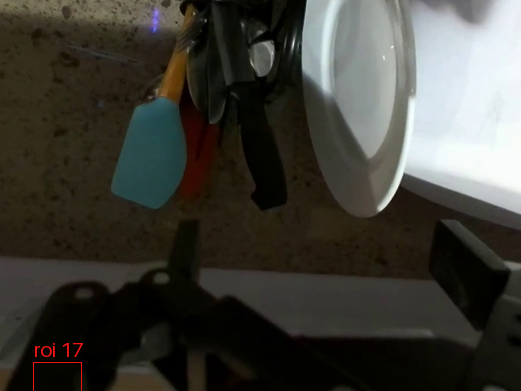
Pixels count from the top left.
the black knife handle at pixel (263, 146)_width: 3 cm
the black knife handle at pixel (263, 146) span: 11 cm
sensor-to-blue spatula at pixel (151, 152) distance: 36 cm
